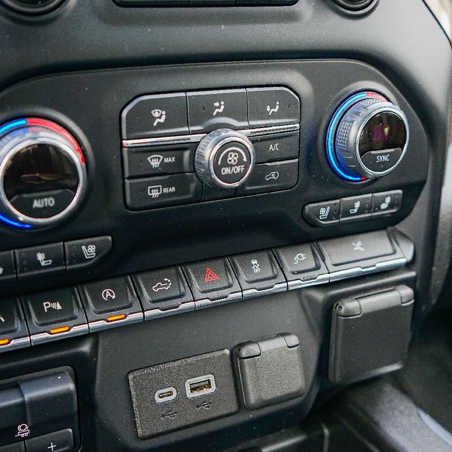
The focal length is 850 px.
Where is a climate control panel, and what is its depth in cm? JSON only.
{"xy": [163, 173], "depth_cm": 44.5}
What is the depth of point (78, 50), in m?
0.412
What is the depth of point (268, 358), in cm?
51.8
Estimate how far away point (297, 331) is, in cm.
53.2
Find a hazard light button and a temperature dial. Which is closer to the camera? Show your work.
Hazard light button: at (212, 282), depth ≈ 48.9 cm
Temperature dial: at (30, 173), depth ≈ 40.6 cm
Depths: 40.6 < 48.9
Closer to the camera: temperature dial
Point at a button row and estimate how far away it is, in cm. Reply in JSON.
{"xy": [173, 292], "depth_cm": 47.7}
